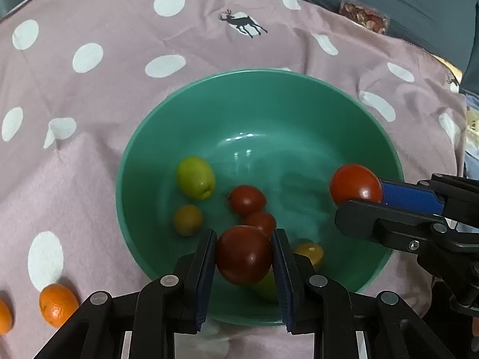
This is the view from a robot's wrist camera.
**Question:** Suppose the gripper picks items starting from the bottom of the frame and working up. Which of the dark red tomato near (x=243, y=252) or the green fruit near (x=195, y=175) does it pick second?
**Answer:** The green fruit.

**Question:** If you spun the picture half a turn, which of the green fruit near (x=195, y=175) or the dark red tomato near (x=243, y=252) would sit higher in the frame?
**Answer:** The dark red tomato.

